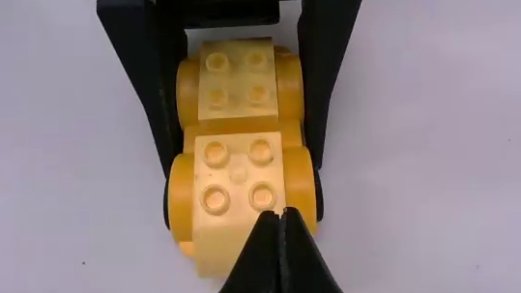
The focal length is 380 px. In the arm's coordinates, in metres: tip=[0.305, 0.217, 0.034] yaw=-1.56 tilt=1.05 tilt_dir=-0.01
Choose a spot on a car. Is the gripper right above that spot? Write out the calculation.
Car: pixel (243, 134)
Going straight down, the gripper lands at: (274, 275)
Error right in the image ≈ -0.013 m
Error up in the image ≈ 0.042 m
Image right, in the arm's axes = (cos(yaw), sin(yaw)) = (cos(-1.56), sin(-1.56)) = (0.011, -1.000)
Image up, in the arm's axes = (-sin(yaw), cos(yaw)) = (1.000, 0.011)
Move = error right × image right + error up × image up = -0.013 × (0.011, -1.000) + 0.042 × (1.000, 0.011) = (0.042, 0.013) m
New position = tip + move = (0.305, 0.217) + (0.042, 0.013) = (0.347, 0.230) m
Length of the move = √(0.042² + 0.013²) = 0.044 m
Lined up (within 0.02 m)? 0.044 ≥ 0.02, so no
